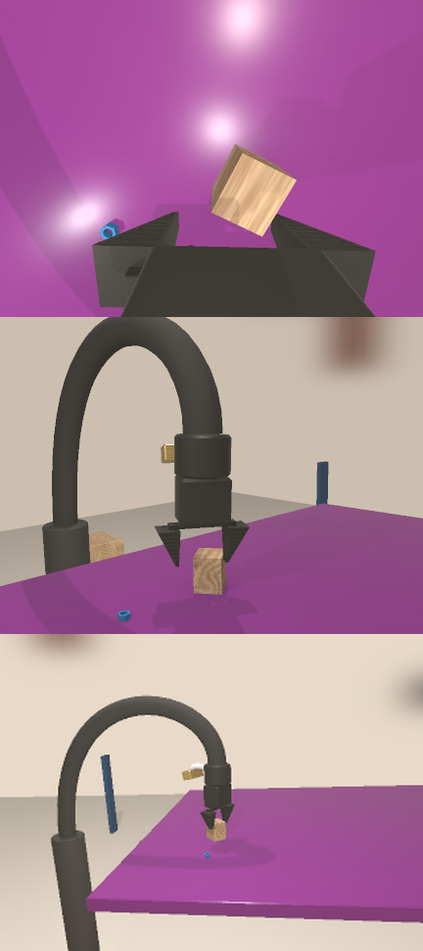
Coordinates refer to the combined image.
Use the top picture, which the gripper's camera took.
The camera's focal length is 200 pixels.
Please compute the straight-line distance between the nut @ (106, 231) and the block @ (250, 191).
It comes to 0.140 m.
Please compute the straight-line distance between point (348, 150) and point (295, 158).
It comes to 0.044 m.
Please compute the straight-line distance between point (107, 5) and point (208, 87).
It comes to 0.095 m.
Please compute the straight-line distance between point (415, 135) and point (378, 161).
It comes to 0.033 m.
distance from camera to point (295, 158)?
It's 0.165 m away.
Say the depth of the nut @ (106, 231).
That's 0.179 m.
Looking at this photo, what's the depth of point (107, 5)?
Depth: 0.147 m.
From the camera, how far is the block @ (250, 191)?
About 0.122 m.
